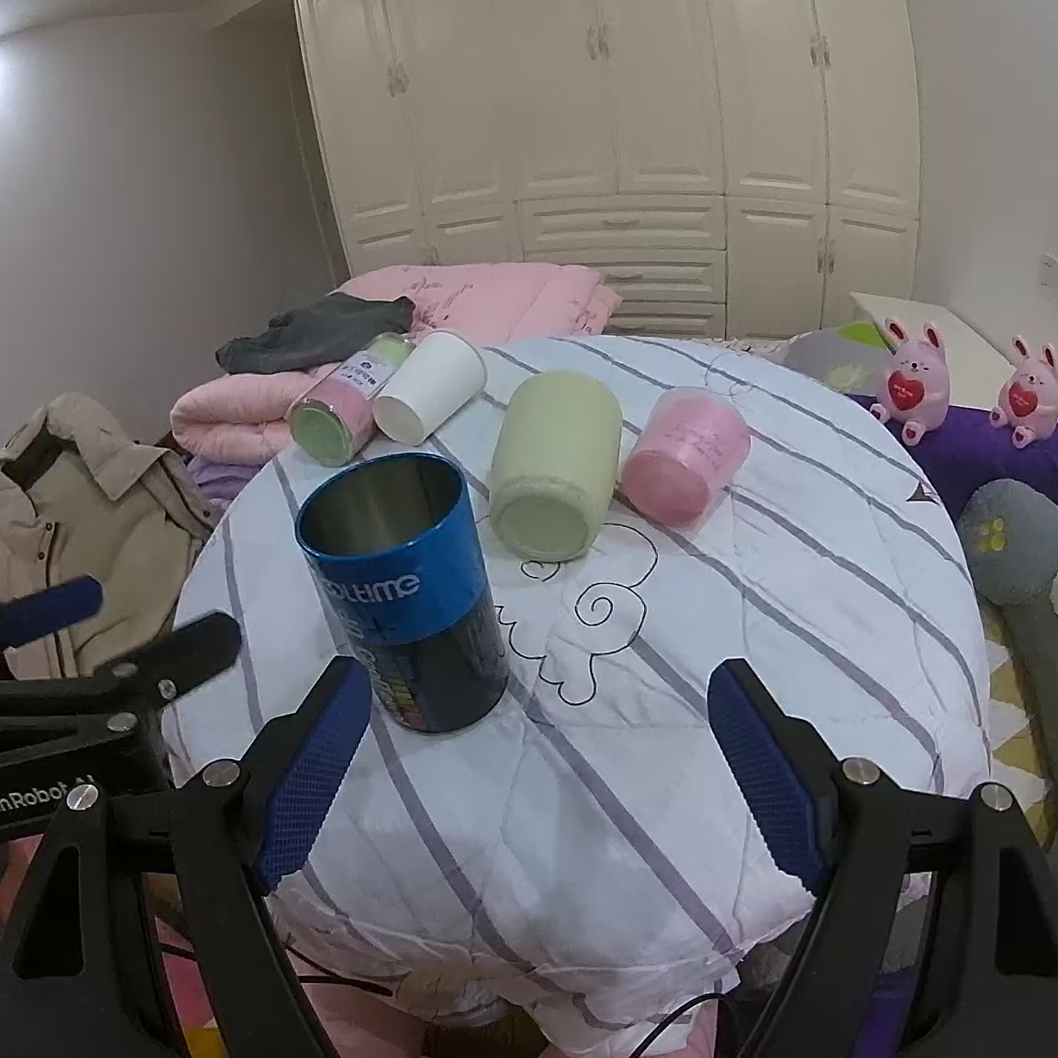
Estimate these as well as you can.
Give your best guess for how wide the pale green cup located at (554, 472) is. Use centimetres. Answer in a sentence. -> The physical width of the pale green cup located at (554, 472) comes out to 6.9 cm.
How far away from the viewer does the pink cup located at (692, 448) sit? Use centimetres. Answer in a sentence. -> In camera coordinates, the pink cup located at (692, 448) has a depth of 28.5 cm.
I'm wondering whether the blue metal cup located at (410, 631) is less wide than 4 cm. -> no
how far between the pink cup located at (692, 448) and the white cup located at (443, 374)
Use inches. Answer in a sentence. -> The actual distance between the pink cup located at (692, 448) and the white cup located at (443, 374) is close to 8.8 in.
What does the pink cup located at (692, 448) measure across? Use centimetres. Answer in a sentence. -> For the pink cup located at (692, 448), the width is 5.8 cm.
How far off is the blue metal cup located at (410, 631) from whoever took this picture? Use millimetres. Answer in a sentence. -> In this image, the depth of the blue metal cup located at (410, 631) is roughly 181 mm.
